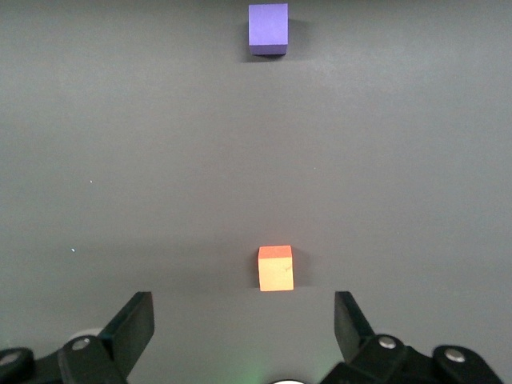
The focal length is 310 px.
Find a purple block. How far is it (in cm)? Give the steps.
Position in the image: (267, 18)
Edges: (249, 29), (287, 29)
Apparent span = 287 − 249 = 38 px
Real span ≈ 6.1 cm
Distance = focal length × real span / apparent span = 310 × 6.1 / 38 = 49.8 cm
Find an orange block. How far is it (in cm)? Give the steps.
Position in the image: (274, 259)
Edges: (274, 246), (276, 290)
Apparent span = √((276 − 274)² + (290 − 246)²) = 44 px
Real span ≈ 8.0 cm
Distance = focal length × real span / apparent span = 310 × 8.0 / 44 = 56.4 cm
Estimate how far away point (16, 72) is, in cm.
57.4
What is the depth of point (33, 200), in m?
0.618
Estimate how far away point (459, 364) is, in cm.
9.1
